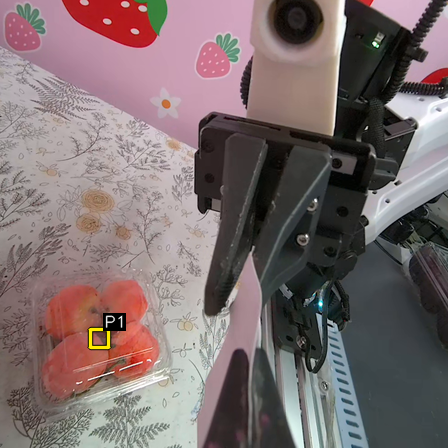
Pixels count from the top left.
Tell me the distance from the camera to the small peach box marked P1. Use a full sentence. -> The small peach box marked P1 is at a depth of 23.8 cm.
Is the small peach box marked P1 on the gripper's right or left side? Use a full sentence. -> To line up with the small peach box marked P1, the gripper must shift left.
